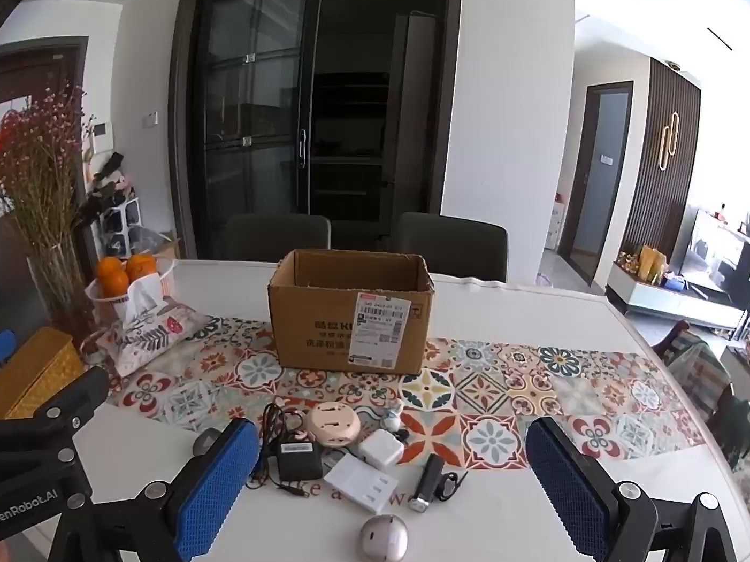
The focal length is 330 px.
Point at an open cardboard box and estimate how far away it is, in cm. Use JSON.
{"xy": [350, 311], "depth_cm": 46.2}
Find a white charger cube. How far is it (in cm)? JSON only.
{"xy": [382, 448], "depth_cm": 38.1}
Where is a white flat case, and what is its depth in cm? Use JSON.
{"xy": [362, 483], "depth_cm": 34.9}
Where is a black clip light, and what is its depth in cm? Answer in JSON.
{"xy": [429, 480], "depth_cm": 34.7}
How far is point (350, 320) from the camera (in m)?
0.470
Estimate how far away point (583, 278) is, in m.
3.043
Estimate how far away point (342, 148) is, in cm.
180.5
